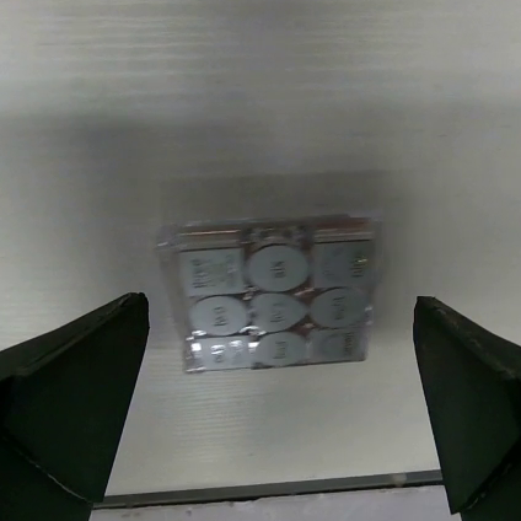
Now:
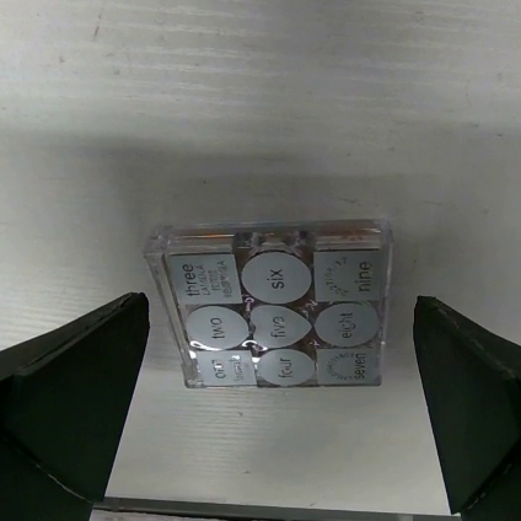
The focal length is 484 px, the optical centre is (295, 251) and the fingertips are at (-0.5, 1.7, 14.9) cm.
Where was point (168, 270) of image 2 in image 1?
[177, 265]
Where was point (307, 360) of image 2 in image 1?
[301, 341]
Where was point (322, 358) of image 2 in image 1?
[315, 338]
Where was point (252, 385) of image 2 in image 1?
[249, 367]
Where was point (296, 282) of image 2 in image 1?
[295, 272]
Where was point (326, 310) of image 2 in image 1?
[321, 295]
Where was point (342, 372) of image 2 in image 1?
[332, 351]
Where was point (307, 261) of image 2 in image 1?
[306, 252]
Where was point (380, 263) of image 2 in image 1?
[371, 252]
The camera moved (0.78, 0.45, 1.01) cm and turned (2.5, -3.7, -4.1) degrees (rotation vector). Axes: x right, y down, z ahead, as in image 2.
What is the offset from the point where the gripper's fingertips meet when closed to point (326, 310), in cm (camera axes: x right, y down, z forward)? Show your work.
Same point in image 1: (321, 295)
Lens distortion: small
Corrected for the turn = (321, 295) rotated by (-2.5, 3.7, 4.1) degrees = (349, 320)
Disparity in x = 349 − 326 = 23 px
Pixels from centre = 349 − 295 = 54 px
Depth = (focal length × move right − pixels from centre × move ahead) / disparity = (484 × 0.78 − 54 × 1.01) / 23 = (377.52 − 54.54) / 23 = 322.98 / 23 = 14.0 cm
Right of the camera = (x − centre x) × depth / focal length = (326 − 295) × 14.0 / 484 = 0.9 cm
Down from the camera = (y − centre y) × depth / focal length = (310 − 251) × 14.0 / 484 = 1.7 cm
From the fingertips = (right, down, depth) − fingertips = (0.9, 1.7, 14.0) − (-0.5, 1.7, 14.9) = (1.4, 0.0, -0.9) cm
Is that point where the fingertips would close? yes
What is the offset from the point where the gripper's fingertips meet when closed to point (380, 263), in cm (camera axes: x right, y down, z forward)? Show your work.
Same point in image 1: (371, 252)
Lens distortion: small
Corrected for the turn = (371, 252) rotated by (-2.5, 3.7, 4.1) degrees = (402, 280)
Disparity in x = 402 − 380 = 22 px
Pixels from centre = 402 − 295 = 107 px
Depth = (focal length × move right − pixels from centre × move ahead) / disparity = (484 × 0.78 − 107 × 1.01) / 22 = (377.52 − 108.07) / 22 = 269.45 / 22 = 12.2 cm
Right of the camera = (x − centre x) × depth / focal length = (380 − 295) × 12.2 / 484 = 2.1 cm
Down from the camera = (y − centre y) × depth / focal length = (263 − 251) × 12.2 / 484 = 0.3 cm
From the fingertips = (right, down, depth) − fingertips = (2.1, 0.3, 12.2) − (-0.5, 1.7, 14.9) = (2.6, -1.4, -2.7) cm
Is that point where the fingertips would close? no
